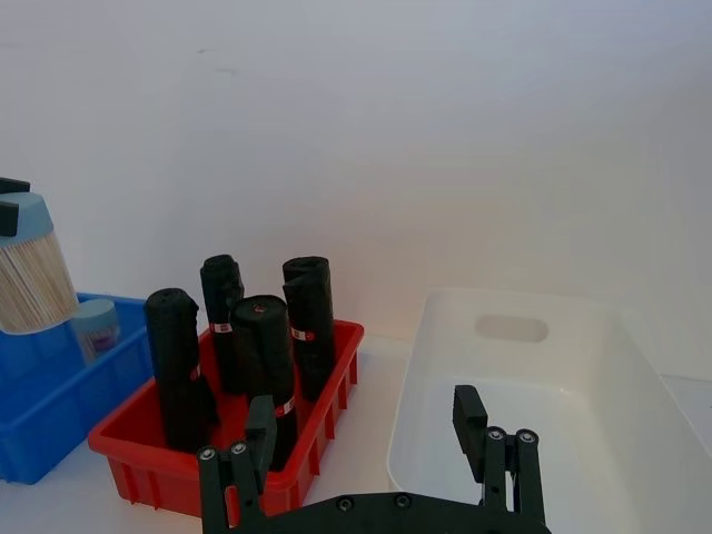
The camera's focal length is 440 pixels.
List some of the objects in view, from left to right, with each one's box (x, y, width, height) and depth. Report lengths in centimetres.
blue plastic basket: [0, 294, 152, 190]; 39.3 cm
red plastic basket: [88, 320, 276, 197]; 34.4 cm
black garbage bag roll: [144, 288, 75, 166]; 39.8 cm
black garbage bag roll: [200, 255, 45, 139]; 45.0 cm
black garbage bag roll: [230, 296, 68, 175]; 34.0 cm
black garbage bag roll: [283, 257, 52, 145]; 43.3 cm
white plastic bin: [388, 289, 324, 245]; 39.0 cm

